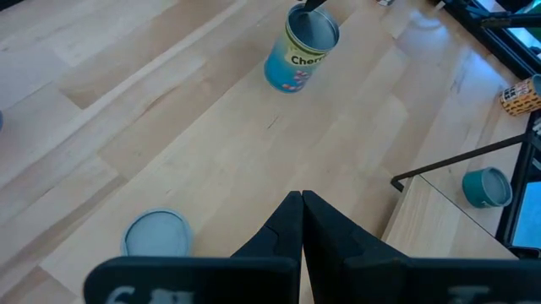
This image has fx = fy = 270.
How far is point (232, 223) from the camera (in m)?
0.321
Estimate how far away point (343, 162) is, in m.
0.395
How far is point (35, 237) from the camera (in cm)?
25.9
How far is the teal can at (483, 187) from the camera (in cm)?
41.6
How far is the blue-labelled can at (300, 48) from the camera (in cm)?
32.6
